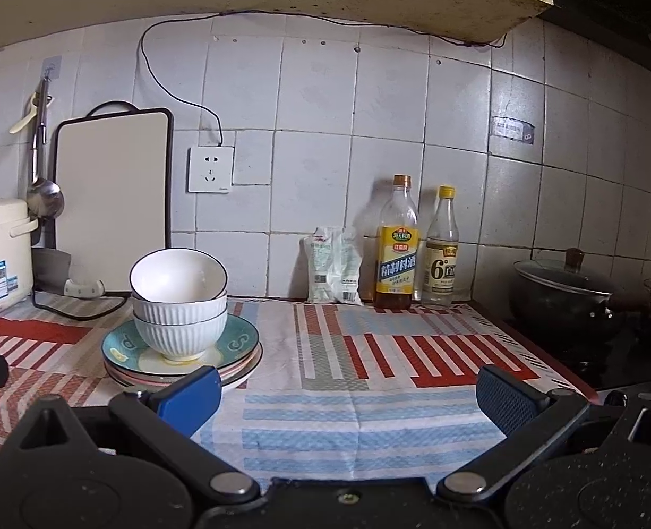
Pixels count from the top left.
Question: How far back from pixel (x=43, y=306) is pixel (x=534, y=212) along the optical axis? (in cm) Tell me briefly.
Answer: The gap is 21.6 centimetres.

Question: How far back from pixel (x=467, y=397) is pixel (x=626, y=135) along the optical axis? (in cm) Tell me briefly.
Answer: The gap is 36.9 centimetres.

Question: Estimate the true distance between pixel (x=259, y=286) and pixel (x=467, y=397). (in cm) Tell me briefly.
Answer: Roughly 48.7 centimetres.

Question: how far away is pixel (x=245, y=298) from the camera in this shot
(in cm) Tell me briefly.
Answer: 78.4 centimetres, roughly.

